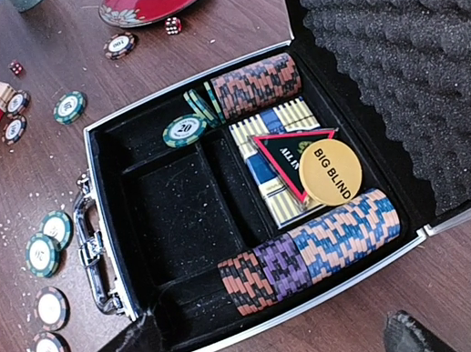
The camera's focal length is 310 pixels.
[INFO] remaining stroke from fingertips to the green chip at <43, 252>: 10.5 centimeters
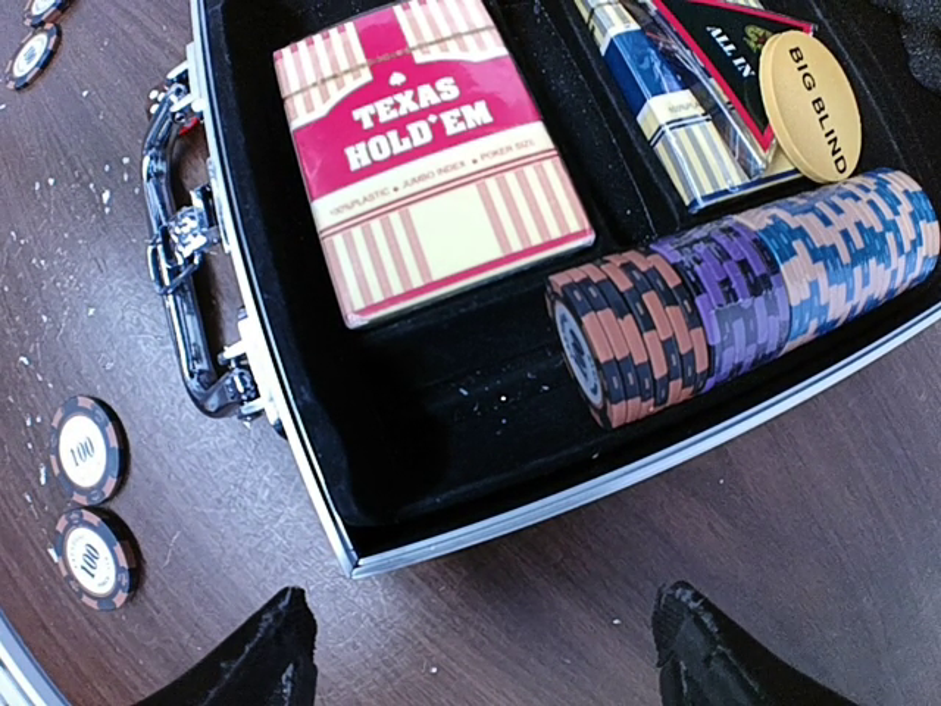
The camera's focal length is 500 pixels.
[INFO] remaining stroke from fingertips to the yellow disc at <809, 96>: 6.6 centimeters
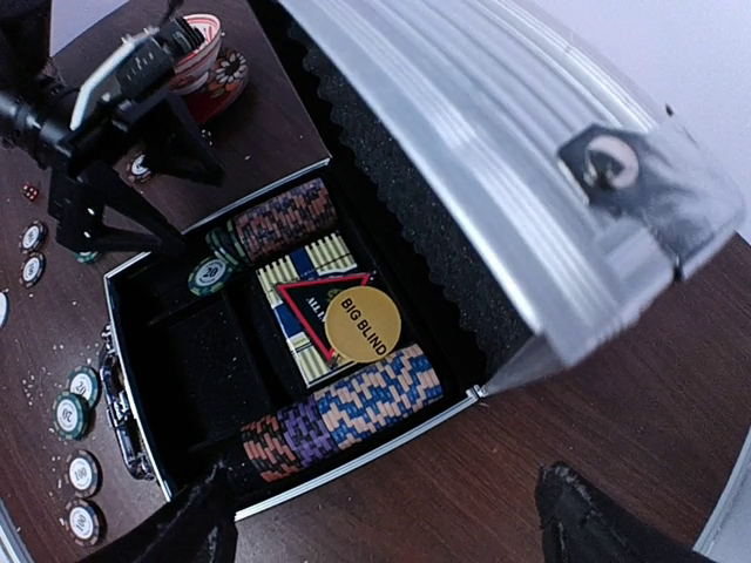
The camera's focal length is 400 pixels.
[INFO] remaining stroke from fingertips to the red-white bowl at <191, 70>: 32.3 centimeters
